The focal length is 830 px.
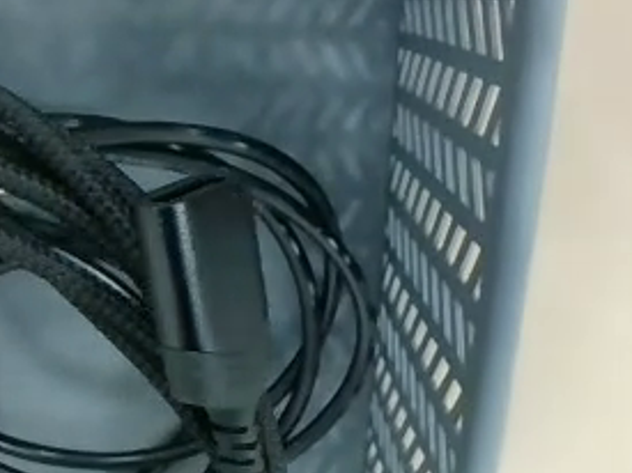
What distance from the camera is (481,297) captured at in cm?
18.0

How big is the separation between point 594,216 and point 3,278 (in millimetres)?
217

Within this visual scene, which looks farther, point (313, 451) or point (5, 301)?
point (313, 451)

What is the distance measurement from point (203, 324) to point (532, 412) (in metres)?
0.241

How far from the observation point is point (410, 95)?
255mm

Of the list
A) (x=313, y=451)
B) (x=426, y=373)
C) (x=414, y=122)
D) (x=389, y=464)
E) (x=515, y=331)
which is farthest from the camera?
(x=313, y=451)

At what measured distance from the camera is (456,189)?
0.666 ft

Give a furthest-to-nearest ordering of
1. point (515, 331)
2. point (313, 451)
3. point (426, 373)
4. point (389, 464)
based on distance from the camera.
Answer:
point (313, 451) → point (389, 464) → point (426, 373) → point (515, 331)

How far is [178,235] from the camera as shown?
0.108m

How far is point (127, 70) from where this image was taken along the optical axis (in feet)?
0.884

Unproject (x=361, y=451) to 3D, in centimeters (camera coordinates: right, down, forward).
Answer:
(1.7, 8.3, 31.7)

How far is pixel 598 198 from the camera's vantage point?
29.8 cm

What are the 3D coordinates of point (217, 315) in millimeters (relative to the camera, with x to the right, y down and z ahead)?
(-13, 10, 112)

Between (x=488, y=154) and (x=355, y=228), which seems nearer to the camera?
(x=488, y=154)

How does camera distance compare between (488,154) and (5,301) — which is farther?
(5,301)

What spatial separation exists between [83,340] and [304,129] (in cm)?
11.0

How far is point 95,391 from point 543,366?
0.567 ft

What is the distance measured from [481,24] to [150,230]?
0.107m

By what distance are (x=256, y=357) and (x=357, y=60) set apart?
0.176 metres

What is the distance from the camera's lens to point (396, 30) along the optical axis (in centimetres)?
27.1

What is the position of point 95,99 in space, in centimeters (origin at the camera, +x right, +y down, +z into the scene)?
(-7.4, -4.6, 27.2)

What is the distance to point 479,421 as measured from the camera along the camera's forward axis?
182mm

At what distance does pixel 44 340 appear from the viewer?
11.68 inches
